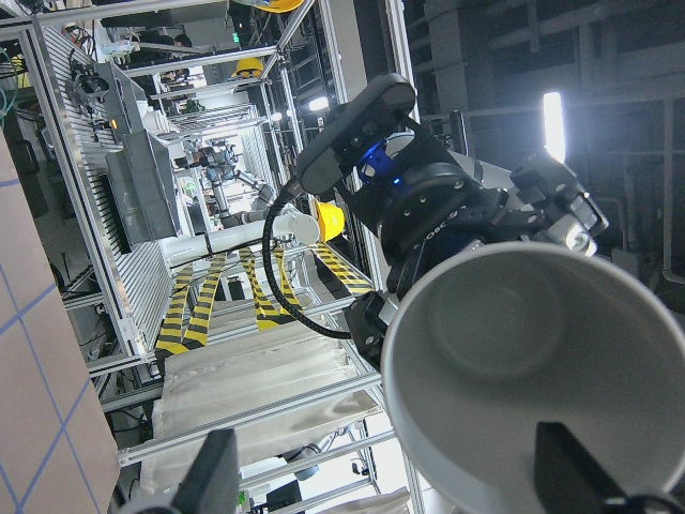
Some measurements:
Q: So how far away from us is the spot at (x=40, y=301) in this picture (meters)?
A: 1.030 meters.
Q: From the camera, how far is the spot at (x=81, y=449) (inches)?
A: Its depth is about 41.3 inches.
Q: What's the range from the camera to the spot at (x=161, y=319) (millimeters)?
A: About 2247 millimeters.
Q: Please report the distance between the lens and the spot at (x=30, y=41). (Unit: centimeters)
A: The depth is 153.2 centimeters.
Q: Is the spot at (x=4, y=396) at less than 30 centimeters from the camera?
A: No
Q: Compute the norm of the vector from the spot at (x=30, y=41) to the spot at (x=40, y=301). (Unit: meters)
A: Around 0.976 meters, point to point.
